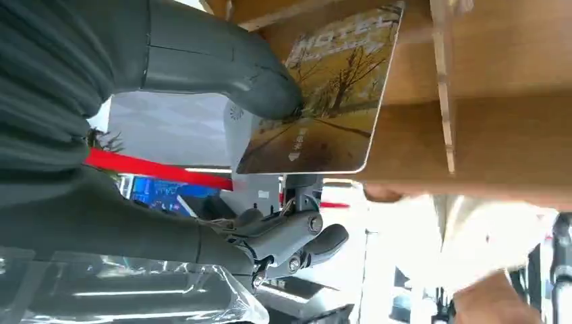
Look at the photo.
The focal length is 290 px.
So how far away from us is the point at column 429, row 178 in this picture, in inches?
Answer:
8.0 inches.
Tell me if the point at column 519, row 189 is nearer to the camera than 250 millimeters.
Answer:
Yes.
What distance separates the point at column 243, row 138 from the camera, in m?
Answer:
1.192 meters.
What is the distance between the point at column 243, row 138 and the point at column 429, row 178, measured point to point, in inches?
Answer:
40.6 inches.
